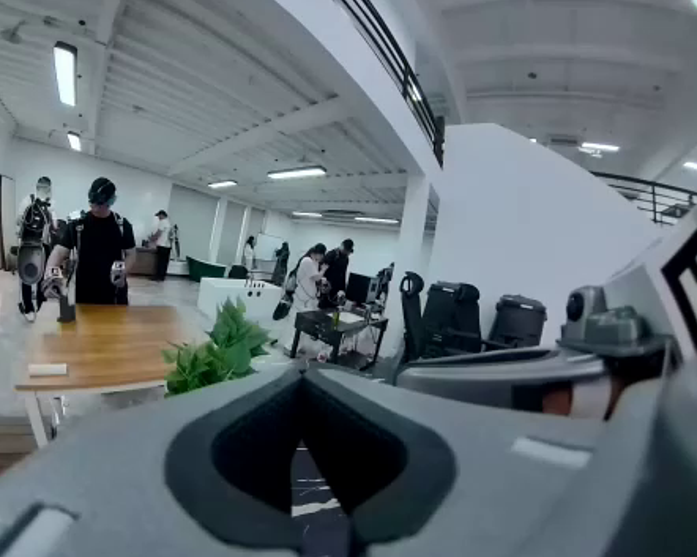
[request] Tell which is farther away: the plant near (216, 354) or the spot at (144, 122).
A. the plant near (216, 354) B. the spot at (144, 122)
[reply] B.
